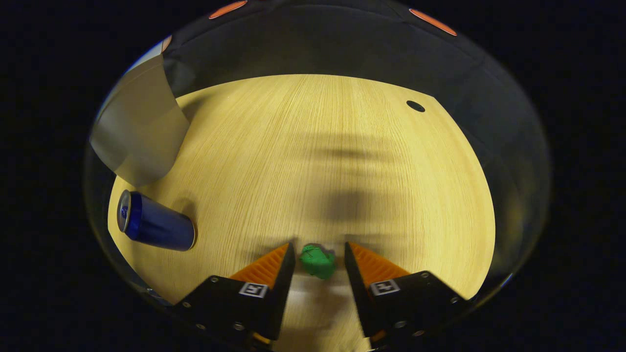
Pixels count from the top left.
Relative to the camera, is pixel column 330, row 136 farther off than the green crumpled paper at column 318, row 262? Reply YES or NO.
YES.
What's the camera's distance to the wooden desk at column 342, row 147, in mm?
204 mm.
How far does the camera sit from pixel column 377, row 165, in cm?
19.0 cm.
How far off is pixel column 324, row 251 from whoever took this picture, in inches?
5.8 in.
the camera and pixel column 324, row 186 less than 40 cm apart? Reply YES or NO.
YES.
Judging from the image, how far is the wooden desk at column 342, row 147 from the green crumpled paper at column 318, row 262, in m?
0.161 m.
